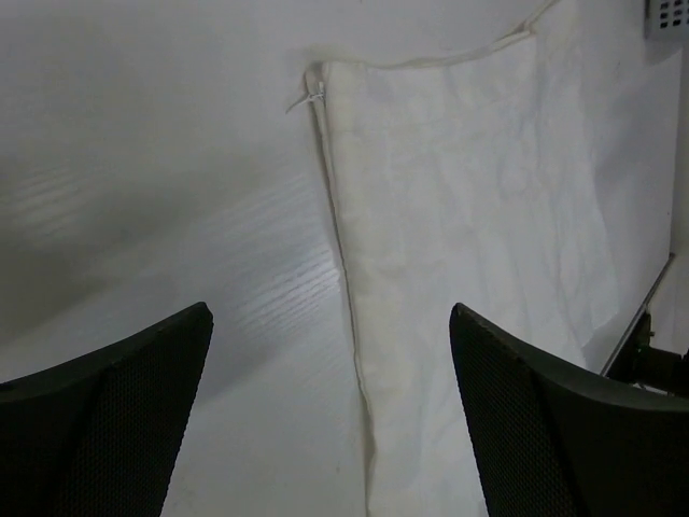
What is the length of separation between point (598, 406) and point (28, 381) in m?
0.099

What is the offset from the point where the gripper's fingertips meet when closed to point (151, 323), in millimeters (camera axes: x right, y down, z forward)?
(-73, 8, 23)

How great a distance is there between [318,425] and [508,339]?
6.55 inches

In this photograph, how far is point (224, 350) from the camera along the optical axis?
0.197 m

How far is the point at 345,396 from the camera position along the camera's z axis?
0.256 metres

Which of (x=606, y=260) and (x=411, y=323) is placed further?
(x=606, y=260)

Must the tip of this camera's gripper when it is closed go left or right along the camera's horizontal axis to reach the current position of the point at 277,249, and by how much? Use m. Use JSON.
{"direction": "left", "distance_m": 0.027}

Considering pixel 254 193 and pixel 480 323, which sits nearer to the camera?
pixel 480 323

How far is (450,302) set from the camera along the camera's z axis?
315mm

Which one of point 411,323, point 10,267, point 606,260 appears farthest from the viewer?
point 606,260

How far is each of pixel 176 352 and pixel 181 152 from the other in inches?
3.58

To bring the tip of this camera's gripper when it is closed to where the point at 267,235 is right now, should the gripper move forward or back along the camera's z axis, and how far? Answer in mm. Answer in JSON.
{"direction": "forward", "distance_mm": 55}

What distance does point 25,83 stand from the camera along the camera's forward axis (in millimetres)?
136

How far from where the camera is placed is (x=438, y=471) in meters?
0.341

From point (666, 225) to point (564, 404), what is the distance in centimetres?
88.3

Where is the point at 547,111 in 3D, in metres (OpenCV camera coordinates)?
(0.182, -0.135, 0.375)

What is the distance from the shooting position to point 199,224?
0.181 metres

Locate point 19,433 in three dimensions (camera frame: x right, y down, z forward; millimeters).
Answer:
(-48, 25, 62)

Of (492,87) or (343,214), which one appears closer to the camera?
(343,214)

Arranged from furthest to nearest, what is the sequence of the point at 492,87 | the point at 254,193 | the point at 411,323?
the point at 492,87, the point at 411,323, the point at 254,193

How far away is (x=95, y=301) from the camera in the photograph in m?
0.158

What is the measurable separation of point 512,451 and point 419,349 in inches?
8.22

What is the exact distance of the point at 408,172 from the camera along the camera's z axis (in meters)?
0.264

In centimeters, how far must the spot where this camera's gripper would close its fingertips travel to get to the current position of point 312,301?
8.0

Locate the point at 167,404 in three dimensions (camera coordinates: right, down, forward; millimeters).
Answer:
(-47, 38, 112)

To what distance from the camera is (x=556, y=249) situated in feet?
1.355

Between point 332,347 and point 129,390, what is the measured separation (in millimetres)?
157
